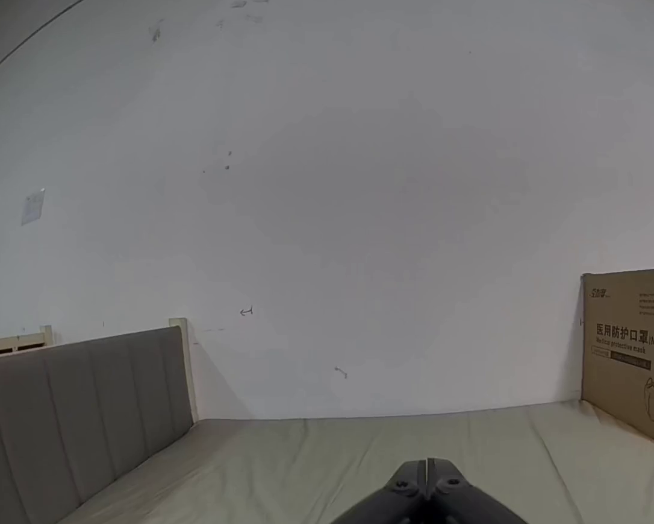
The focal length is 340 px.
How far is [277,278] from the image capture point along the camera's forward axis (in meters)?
1.218

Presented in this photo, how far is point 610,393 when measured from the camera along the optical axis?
792mm

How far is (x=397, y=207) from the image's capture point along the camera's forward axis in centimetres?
117.4

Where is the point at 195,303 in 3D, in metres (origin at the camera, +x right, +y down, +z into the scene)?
(-0.506, 0.139, 1.264)

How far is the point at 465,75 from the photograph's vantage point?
119.3 cm

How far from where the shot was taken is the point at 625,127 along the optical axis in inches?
41.55

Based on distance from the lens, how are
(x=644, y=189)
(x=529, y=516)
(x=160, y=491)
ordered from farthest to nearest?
(x=644, y=189) > (x=160, y=491) > (x=529, y=516)

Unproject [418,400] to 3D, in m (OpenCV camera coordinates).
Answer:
(0.308, 0.480, 1.092)

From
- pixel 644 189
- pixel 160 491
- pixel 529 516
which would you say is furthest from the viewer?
pixel 644 189

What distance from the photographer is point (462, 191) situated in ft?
3.754

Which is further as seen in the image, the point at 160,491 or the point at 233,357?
the point at 233,357

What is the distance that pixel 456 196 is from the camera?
3.758 ft

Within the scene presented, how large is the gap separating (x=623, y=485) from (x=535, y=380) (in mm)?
654

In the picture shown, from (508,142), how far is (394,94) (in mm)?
469

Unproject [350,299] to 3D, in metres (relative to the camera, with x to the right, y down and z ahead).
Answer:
(0.078, 0.129, 1.168)

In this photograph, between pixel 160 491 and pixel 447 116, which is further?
pixel 447 116

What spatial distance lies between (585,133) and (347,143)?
0.977m

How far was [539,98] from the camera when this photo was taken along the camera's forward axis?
44.65 inches

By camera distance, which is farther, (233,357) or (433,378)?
(233,357)

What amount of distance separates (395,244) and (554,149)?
0.754m

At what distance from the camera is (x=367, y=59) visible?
1261mm

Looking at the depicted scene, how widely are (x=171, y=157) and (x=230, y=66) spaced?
1.494 feet

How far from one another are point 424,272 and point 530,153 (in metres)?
0.631
